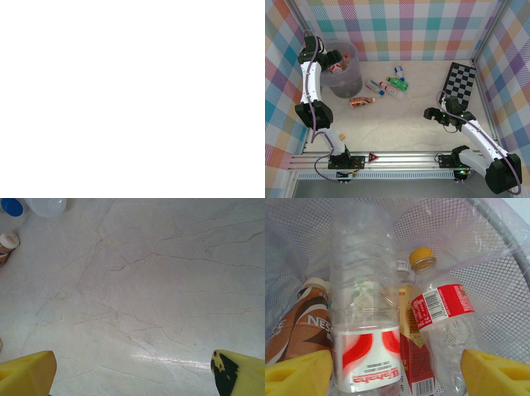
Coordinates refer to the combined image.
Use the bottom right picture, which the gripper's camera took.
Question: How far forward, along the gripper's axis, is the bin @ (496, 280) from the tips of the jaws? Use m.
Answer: 0.077 m

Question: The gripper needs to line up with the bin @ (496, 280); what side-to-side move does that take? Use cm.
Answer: right 9.7 cm

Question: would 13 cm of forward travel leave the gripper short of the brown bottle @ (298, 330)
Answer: no

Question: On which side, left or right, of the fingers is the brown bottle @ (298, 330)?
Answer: left

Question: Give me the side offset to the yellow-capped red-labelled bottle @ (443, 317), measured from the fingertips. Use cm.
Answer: right 4.4 cm

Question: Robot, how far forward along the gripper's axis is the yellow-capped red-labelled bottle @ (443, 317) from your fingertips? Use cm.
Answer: 6.0 cm

